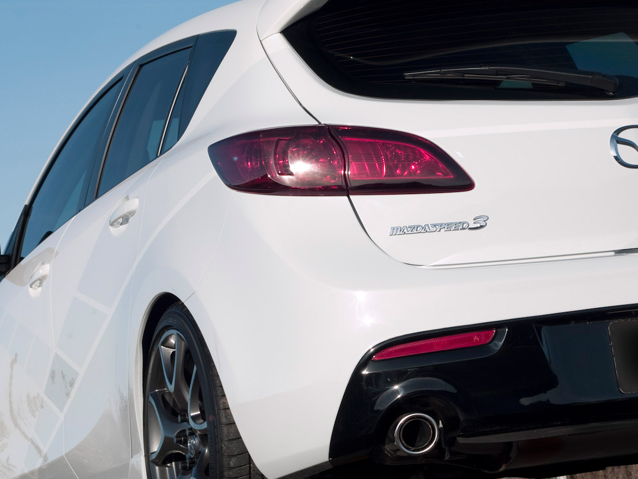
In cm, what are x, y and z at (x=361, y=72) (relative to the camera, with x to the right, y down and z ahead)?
(12, -48, 407)

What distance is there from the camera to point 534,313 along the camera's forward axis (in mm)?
3799

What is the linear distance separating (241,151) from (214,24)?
0.92 m

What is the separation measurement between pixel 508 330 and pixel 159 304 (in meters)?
1.23

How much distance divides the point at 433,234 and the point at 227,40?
1.11 m

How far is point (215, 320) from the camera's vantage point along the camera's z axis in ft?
13.3

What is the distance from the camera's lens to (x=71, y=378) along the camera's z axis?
535 centimetres

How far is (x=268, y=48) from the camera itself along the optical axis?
4.26 m

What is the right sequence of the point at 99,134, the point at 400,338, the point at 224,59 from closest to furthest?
1. the point at 400,338
2. the point at 224,59
3. the point at 99,134

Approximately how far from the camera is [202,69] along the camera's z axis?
4.67 meters

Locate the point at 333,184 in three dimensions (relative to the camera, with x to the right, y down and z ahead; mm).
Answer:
(40, -150, 3855)

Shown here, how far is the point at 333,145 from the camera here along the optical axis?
3.88m

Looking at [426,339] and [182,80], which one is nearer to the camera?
[426,339]

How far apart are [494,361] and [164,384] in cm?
121

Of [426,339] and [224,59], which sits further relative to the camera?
[224,59]

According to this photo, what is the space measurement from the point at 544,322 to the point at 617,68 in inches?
33.6

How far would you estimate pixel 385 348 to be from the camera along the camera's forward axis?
12.3 ft

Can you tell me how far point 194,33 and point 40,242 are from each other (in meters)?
1.58

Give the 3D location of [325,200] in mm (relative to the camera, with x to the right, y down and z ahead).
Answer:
(16, -106, 3853)

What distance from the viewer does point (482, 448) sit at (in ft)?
12.6

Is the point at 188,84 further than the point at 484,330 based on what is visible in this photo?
Yes

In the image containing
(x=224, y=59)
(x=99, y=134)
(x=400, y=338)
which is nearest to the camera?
(x=400, y=338)

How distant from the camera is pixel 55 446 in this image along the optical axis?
556cm
